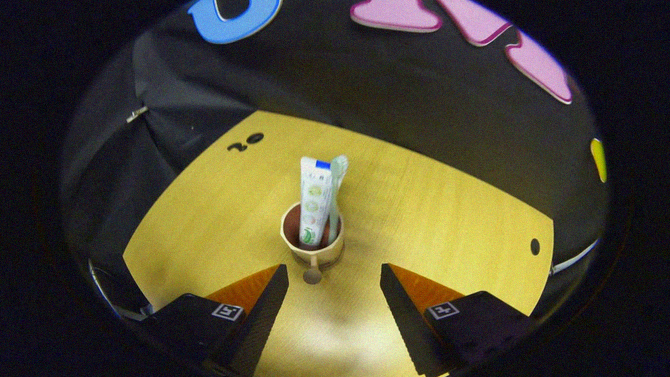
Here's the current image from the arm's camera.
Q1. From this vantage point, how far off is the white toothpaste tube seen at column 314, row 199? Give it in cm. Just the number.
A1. 19.0

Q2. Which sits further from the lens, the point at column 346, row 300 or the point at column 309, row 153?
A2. point at column 309, row 153

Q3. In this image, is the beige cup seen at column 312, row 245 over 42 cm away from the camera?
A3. no

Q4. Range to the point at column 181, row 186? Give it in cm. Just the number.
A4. 38.8

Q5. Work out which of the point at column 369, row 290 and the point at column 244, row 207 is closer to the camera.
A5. point at column 369, row 290

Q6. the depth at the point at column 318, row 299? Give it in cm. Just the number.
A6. 23.7

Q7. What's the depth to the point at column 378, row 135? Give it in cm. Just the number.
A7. 43.6

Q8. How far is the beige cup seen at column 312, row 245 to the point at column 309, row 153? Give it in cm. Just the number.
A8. 27.6

